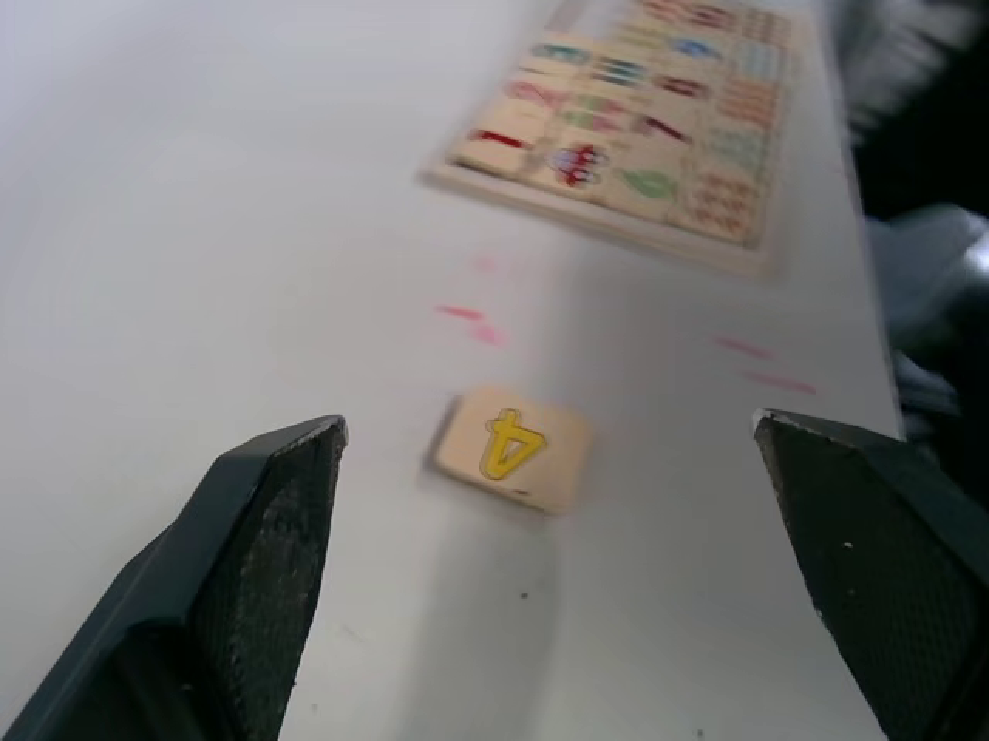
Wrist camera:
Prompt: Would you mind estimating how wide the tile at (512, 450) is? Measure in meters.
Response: 0.037 meters

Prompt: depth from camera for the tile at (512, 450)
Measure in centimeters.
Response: 15.9 centimeters

